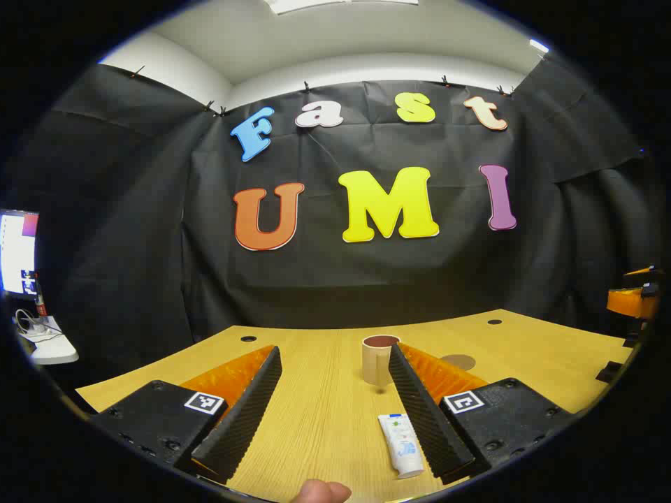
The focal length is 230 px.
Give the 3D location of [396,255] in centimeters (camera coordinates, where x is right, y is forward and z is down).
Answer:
(20.3, 72.1, 1.4)

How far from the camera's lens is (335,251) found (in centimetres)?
74.5

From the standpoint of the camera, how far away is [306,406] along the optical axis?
0.865 feet

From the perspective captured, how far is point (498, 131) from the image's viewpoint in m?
0.67

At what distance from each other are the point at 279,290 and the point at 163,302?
0.45 m

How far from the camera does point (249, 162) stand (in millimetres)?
798

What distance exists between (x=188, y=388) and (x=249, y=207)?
79.1cm

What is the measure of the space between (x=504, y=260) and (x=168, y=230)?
126.4 centimetres

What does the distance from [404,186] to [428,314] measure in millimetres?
515

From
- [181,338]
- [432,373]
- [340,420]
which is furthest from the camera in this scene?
[181,338]

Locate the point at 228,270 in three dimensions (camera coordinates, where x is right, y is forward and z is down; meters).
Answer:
(-0.394, 0.751, 0.078)

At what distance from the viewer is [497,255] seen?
67.6 cm

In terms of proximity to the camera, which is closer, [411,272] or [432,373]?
[432,373]

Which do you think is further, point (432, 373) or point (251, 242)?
point (251, 242)

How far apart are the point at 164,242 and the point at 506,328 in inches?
45.64

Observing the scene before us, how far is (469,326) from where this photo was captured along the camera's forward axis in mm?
540

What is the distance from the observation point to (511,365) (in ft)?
0.89

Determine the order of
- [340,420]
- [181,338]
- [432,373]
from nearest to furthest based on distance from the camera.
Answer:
[432,373] → [340,420] → [181,338]

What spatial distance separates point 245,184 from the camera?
0.79 meters

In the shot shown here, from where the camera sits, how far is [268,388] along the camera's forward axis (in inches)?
4.08

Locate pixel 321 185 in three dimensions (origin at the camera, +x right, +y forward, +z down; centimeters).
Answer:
(-5.2, 76.7, -26.9)

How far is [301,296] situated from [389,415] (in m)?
0.55
